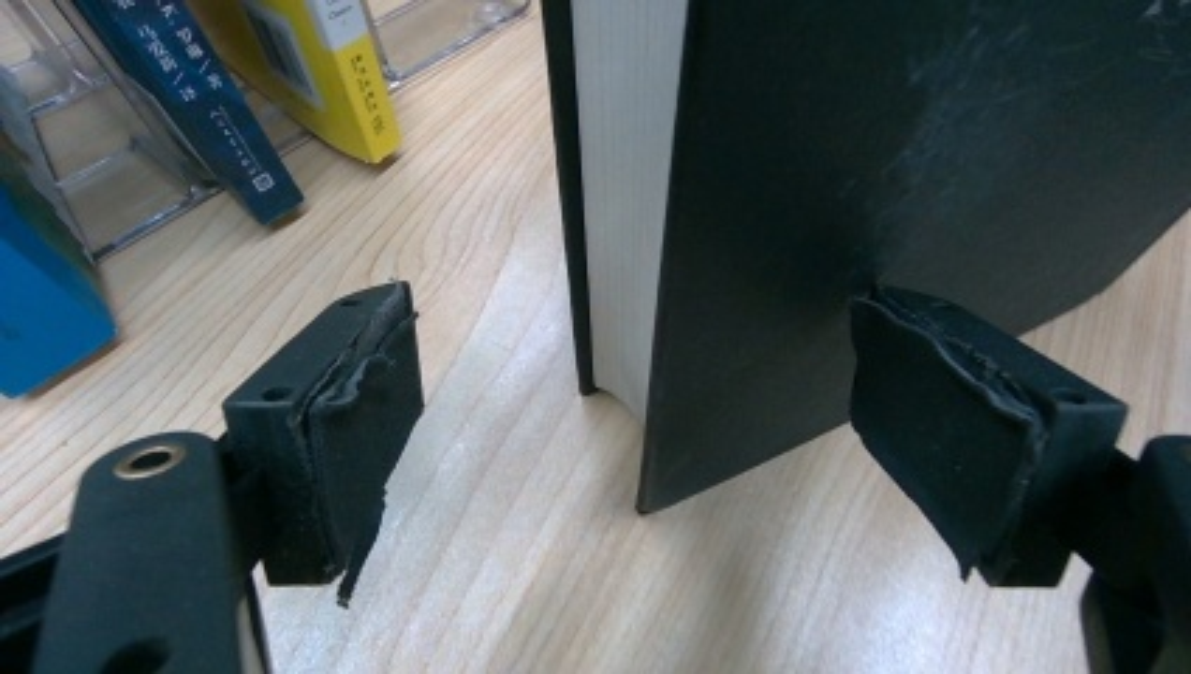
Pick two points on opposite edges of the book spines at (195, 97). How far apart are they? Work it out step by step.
Real size ≈ 1.9 cm
Edge pixels: (171, 116), (227, 74)
Size in the image = √((227 - 171)² + (116 - 74)²) = 70 px
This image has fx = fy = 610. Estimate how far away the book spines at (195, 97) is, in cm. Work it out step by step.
Depth = focal length · real size / size in the image = 610 · 1.9 / 70 = 16.6 cm
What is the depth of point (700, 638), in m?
0.12
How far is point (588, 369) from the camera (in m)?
0.14
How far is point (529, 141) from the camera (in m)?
0.21
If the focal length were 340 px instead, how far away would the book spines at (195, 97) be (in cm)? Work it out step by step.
Depth = focal length · real size / size in the image = 340 · 1.9 / 70 = 9.2 cm
